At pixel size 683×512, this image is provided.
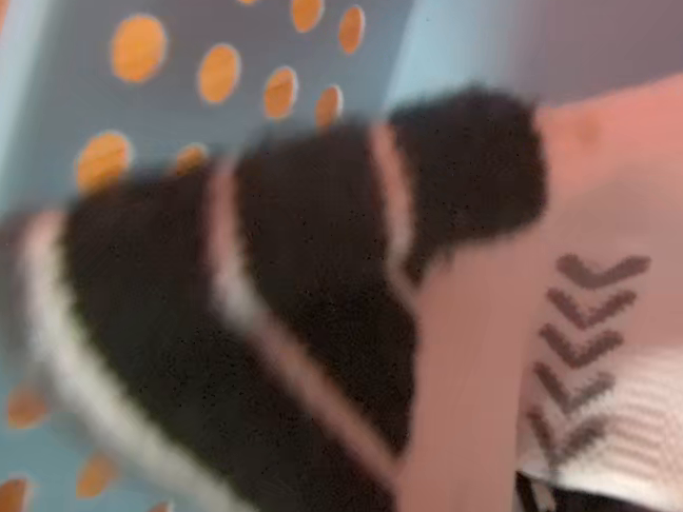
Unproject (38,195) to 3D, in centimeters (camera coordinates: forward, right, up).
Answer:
(10.0, -3.5, 0.8)

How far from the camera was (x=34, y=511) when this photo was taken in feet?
0.391

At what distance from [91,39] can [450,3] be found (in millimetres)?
78

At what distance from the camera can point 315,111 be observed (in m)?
0.139

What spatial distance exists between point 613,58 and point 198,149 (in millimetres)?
79

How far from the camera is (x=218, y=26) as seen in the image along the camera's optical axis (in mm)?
113

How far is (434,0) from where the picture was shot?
15.0cm

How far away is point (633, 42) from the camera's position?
0.130 meters

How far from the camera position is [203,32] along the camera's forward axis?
4.35 inches

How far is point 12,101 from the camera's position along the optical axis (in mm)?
94

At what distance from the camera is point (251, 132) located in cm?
12.6

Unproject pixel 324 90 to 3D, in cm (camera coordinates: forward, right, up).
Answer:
(13.9, -0.2, 3.0)

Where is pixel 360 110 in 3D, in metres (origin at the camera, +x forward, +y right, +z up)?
(0.150, 0.005, 0.029)

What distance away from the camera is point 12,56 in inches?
3.67
